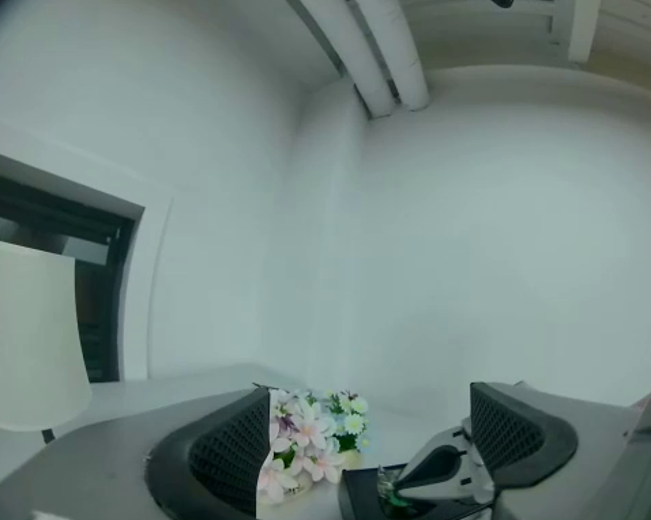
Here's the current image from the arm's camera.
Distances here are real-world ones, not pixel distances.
point 392,168–point 229,355 distance:
128.2 cm.
farther one between point 392,168 and point 411,432:
Point 392,168.
point 289,198 depth estimate:
112.6 cm.
camera depth of point 522,162:
65.5 cm.
distance from point 522,162 to point 361,372:
128.4 cm.
